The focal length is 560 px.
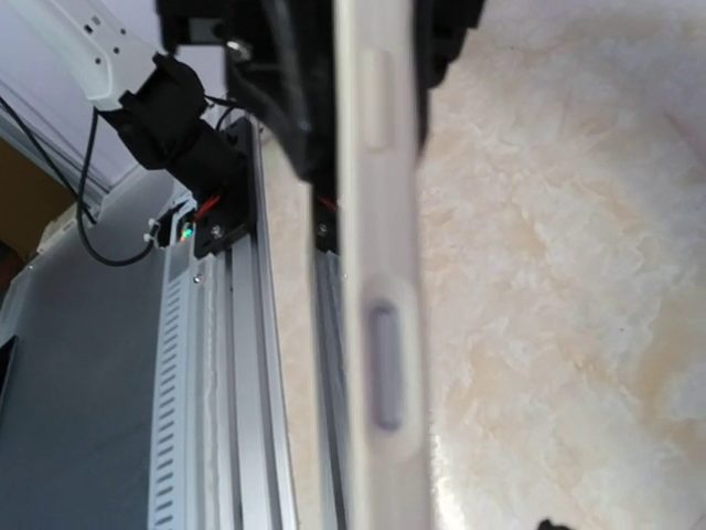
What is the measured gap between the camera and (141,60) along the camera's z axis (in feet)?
1.457

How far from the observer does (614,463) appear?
0.224 meters

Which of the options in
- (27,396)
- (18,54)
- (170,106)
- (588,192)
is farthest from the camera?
(18,54)

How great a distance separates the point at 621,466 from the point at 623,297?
8.5 cm

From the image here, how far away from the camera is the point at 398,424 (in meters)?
0.076

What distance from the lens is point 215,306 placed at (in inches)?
18.19

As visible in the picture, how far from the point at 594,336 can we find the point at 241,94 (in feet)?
0.679

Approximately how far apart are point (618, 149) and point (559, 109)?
6.2 cm

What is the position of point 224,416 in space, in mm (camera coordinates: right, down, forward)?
(-86, 106, 382)

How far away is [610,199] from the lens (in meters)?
0.300

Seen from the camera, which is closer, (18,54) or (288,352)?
(288,352)

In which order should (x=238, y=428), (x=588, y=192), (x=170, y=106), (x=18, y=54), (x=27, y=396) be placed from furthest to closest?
1. (x=18, y=54)
2. (x=27, y=396)
3. (x=170, y=106)
4. (x=238, y=428)
5. (x=588, y=192)

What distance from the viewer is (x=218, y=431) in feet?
1.236

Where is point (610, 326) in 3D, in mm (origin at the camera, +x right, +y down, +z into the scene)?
(129, 30, 260)

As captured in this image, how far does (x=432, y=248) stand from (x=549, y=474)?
164 mm

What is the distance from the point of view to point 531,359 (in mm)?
276

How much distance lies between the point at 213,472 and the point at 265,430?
48mm

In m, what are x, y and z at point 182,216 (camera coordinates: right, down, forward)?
(-0.179, -0.052, 0.595)

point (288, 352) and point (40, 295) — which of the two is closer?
point (288, 352)

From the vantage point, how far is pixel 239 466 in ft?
1.143

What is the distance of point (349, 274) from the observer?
7.9cm

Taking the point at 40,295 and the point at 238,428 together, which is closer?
the point at 238,428

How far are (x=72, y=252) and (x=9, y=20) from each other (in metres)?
0.322
